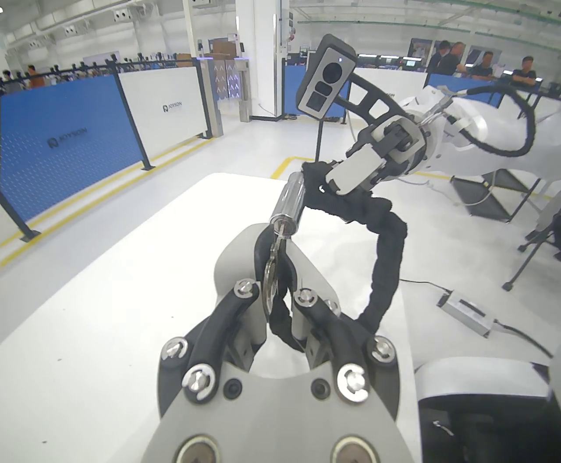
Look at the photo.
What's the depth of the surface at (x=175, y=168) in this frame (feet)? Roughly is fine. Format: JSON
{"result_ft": 9}
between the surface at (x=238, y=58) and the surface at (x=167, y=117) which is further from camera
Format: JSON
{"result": "surface at (x=238, y=58)"}
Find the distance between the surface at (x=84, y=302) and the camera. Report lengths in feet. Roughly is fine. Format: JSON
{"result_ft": 1}
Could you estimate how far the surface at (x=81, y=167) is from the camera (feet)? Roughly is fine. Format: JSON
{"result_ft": 7}
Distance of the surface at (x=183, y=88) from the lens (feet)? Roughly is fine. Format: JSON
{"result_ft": 9}
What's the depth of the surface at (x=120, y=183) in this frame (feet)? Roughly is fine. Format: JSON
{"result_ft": 8}
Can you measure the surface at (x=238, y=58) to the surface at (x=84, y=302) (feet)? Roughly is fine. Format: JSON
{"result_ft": 14}
